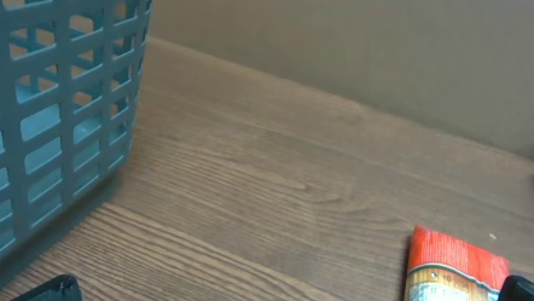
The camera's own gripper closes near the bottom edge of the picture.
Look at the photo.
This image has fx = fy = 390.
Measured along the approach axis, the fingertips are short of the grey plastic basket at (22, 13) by 11.0 cm.
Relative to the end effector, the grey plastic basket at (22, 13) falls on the left.
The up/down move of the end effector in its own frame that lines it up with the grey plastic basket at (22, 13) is 5.5 cm up.
